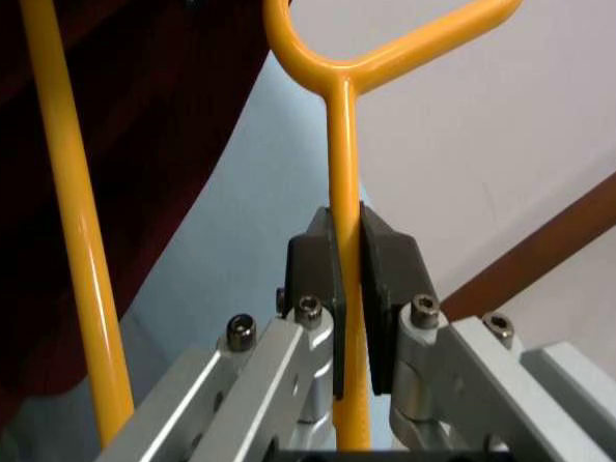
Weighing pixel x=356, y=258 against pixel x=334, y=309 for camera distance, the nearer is pixel x=334, y=309.
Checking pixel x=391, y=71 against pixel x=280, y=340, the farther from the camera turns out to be pixel x=391, y=71.
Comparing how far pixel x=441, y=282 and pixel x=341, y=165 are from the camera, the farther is pixel x=441, y=282.
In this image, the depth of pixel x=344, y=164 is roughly 12.6 cm.
